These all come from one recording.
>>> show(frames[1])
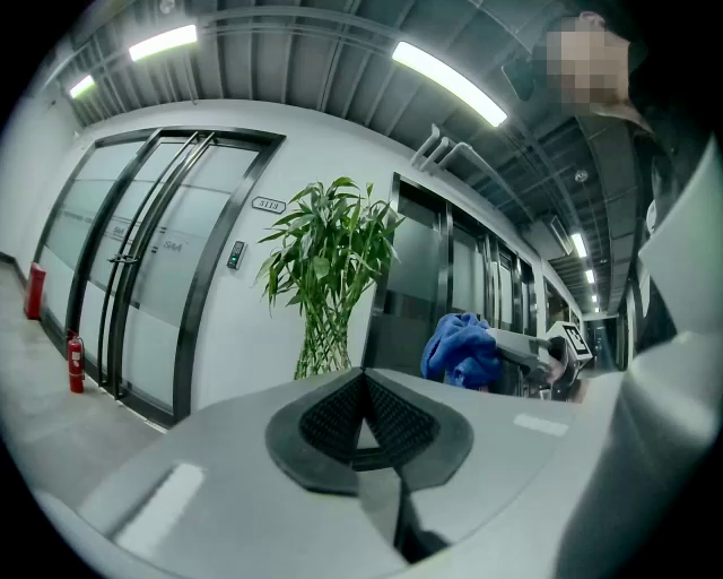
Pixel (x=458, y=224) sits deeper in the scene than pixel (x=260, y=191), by 78 cm.
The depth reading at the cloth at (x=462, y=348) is 18 cm.
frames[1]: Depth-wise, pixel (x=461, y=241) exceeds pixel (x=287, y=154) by 62 cm.
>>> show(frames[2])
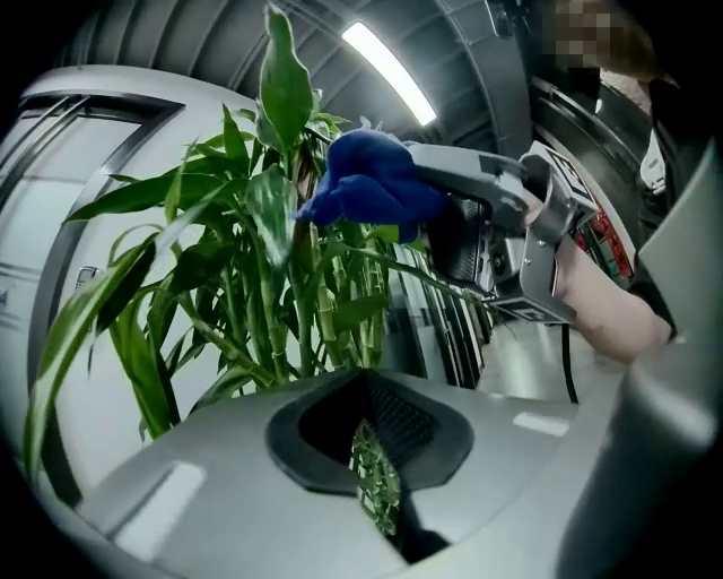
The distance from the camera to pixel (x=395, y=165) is 11 cm.
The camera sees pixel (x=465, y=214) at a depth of 14 cm.
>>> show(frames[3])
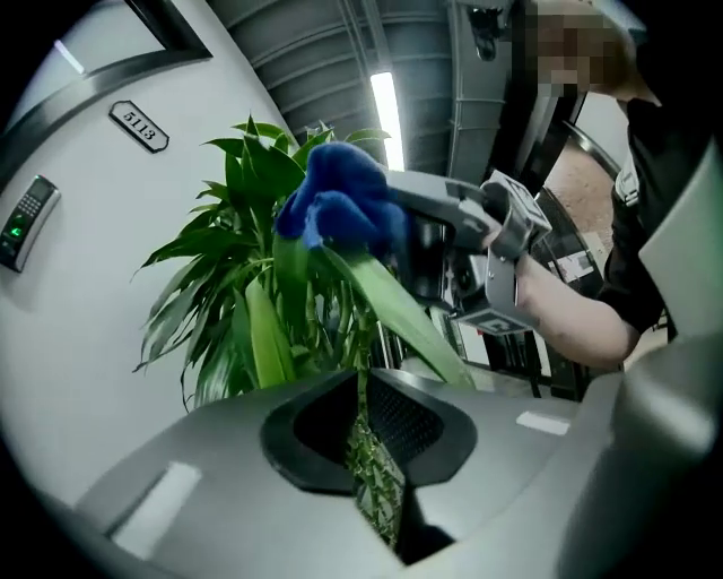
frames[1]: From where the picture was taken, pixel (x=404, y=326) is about 137 cm away.
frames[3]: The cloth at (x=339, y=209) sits 12 cm from the camera.
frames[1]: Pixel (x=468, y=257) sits 183 cm from the camera.
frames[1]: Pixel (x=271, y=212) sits 112 cm from the camera.
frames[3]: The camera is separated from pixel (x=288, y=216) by 13 cm.
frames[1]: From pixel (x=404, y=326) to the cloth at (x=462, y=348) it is 124 cm.
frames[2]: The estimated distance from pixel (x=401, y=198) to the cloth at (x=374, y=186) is 2 cm.
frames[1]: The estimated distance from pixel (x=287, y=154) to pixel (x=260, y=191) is 50 cm.
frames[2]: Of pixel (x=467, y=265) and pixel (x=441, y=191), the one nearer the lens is pixel (x=441, y=191).
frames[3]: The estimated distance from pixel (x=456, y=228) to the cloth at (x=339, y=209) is 11 cm.
